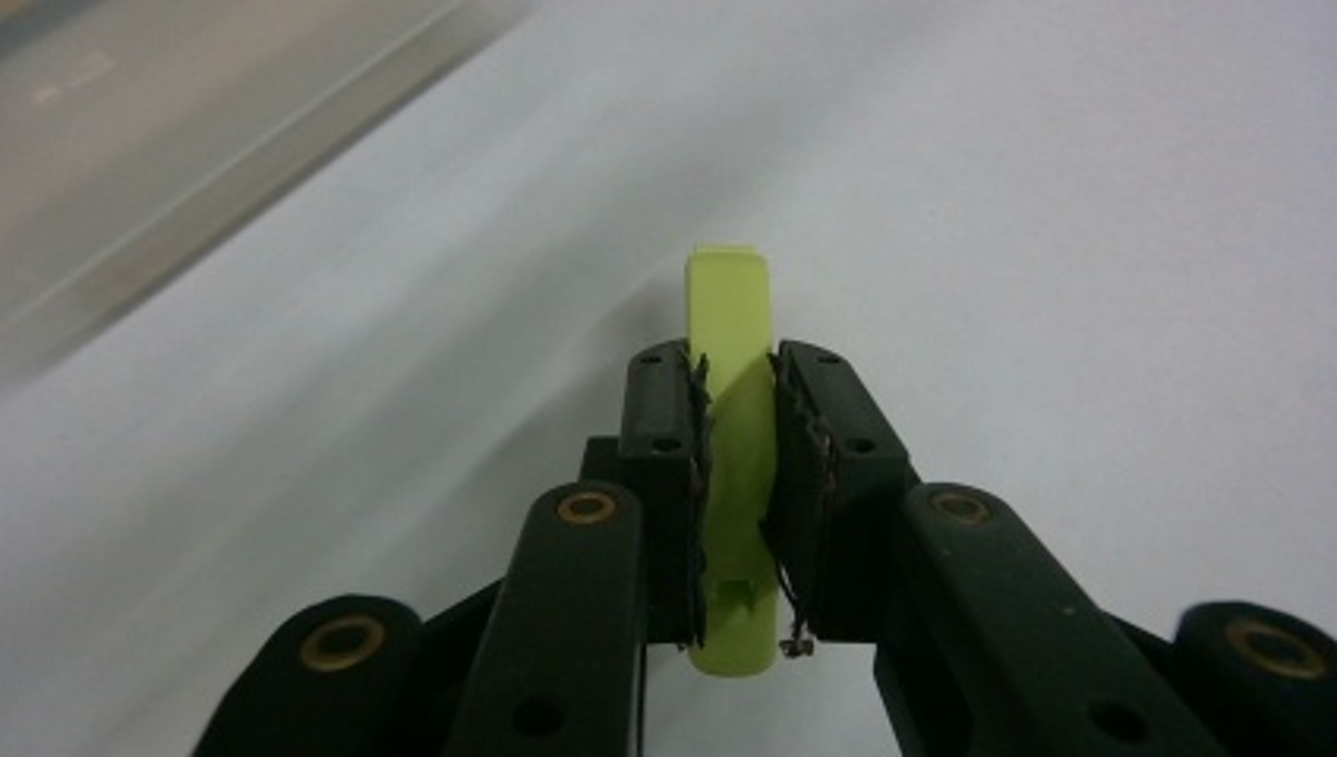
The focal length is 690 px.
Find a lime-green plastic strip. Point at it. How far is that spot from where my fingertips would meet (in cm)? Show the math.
Where the fingertips would meet: pixel (730, 418), depth ≈ 11.2 cm
Lime-green plastic strip: pixel (726, 269), depth ≈ 9.6 cm
Forward = object depth − fingertip depth = 9.6 − 11.2 = -1.6 cm
Right of the fingertips ≈ -0.2 cm
Down from the fingertips ≈ -2.2 cm
Total distance = √(forward² + right² + down²) = √((-1.6)² + (-0.2)² + (-2.2)²) = 2.7 cm
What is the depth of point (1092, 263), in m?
0.146
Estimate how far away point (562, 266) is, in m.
0.137
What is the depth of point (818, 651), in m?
0.120
